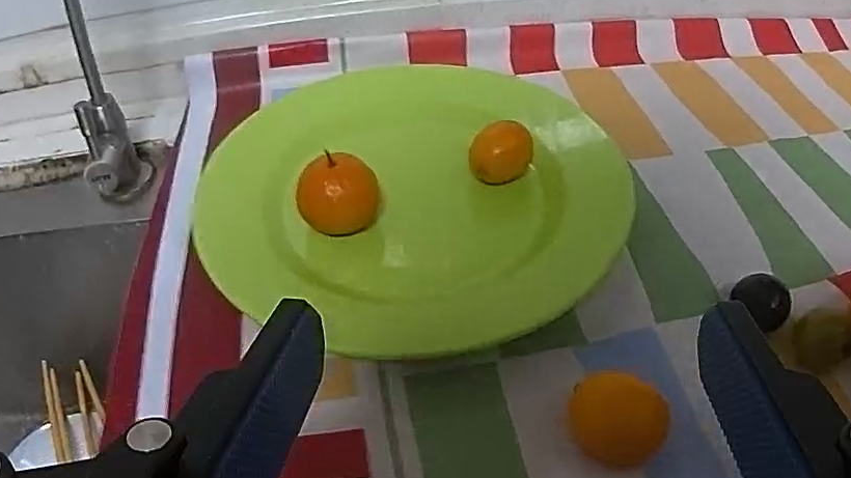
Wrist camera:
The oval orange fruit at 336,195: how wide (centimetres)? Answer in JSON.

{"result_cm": 3.9}

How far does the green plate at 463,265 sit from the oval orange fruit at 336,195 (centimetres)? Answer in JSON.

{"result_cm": 6.6}

